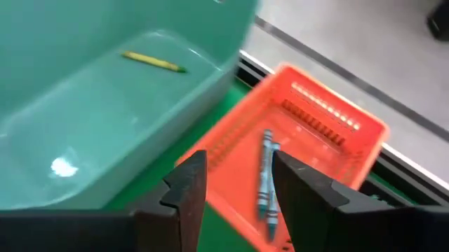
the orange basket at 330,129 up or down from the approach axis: down
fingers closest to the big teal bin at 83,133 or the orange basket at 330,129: the orange basket
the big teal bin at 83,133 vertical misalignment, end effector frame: down: 0.039 m
